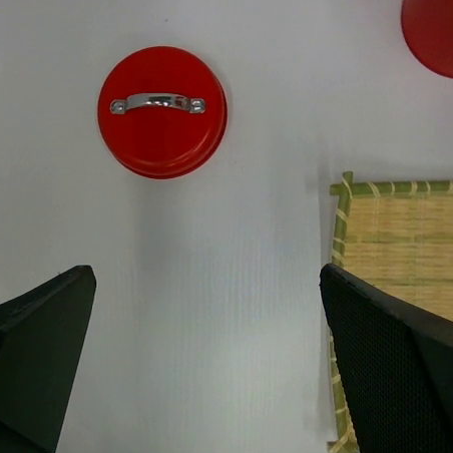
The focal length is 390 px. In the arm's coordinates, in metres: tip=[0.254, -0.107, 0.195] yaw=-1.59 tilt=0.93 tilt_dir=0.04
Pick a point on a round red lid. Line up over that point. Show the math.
Round red lid: at (161, 100)
Going straight down, the gripper lands at: (225, 258)
Offset right in the image ≈ -0.045 m
Offset up in the image ≈ 0.121 m
Image right, in the arm's axes = (cos(yaw), sin(yaw)) = (cos(-1.59), sin(-1.59)) = (-0.019, -1.000)
Image up, in the arm's axes = (-sin(yaw), cos(yaw)) = (1.000, -0.019)
Move = offset right × image right + offset up × image up = -0.045 × (-0.019, -1.000) + 0.121 × (1.000, -0.019) = (0.122, 0.043) m
Goal = tip + move = (0.254, -0.107) + (0.122, 0.043) = (0.376, -0.064) m
Length of the move = √(0.122² + 0.043²) = 0.129 m
Already lined up (within 0.02 m)? 0.129 ≥ 0.02, so no
